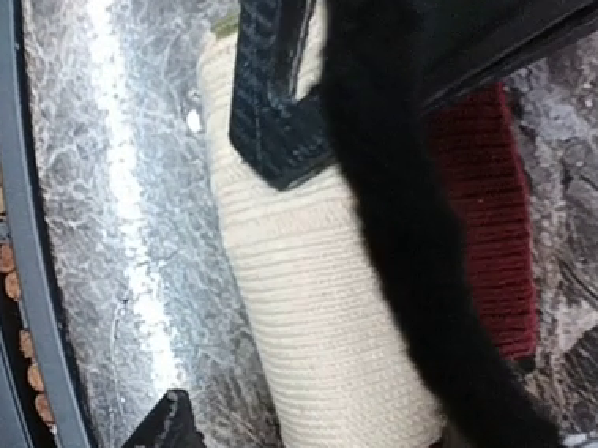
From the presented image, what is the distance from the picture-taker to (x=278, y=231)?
95 millimetres

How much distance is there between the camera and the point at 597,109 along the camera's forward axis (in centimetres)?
12.6

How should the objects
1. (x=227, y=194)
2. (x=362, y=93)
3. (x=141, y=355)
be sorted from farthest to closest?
(x=141, y=355), (x=227, y=194), (x=362, y=93)

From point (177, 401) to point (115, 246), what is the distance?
59 millimetres

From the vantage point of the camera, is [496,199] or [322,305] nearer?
[322,305]

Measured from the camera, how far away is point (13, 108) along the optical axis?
12.4 centimetres

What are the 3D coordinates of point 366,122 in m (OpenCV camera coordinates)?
(0.010, -0.016, 0.081)

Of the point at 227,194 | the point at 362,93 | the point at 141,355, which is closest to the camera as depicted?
the point at 362,93

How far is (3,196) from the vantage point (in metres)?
0.123

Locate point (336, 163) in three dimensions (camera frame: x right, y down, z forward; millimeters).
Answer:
(6, -10, 89)

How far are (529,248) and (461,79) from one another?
0.059 metres

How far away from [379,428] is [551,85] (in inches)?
3.71

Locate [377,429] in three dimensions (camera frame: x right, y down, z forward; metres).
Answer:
(0.014, 0.038, 0.094)

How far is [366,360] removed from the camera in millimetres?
94

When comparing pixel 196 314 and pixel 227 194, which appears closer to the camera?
pixel 227 194

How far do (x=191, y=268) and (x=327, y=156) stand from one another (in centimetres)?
5.1

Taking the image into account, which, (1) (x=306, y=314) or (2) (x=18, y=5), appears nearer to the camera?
(1) (x=306, y=314)

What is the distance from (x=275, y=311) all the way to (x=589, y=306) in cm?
8.4

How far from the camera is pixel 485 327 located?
115 mm

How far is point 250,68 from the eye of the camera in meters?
0.089

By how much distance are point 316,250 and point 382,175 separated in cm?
1.7

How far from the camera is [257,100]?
90mm

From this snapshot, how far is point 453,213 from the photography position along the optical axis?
11.5 cm
